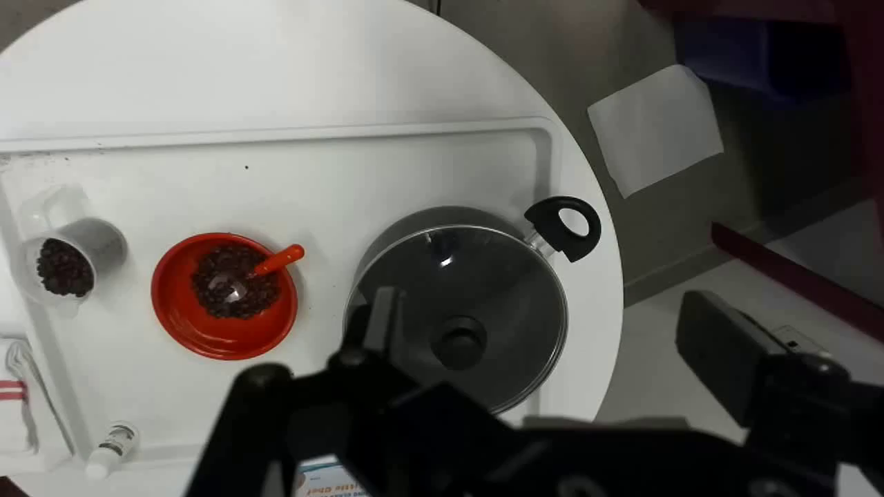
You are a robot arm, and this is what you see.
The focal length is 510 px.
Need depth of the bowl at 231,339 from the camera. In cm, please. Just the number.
63.2
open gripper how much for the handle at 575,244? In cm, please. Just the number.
7.6
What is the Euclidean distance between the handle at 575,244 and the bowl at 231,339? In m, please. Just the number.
0.433
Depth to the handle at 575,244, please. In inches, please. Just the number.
22.2
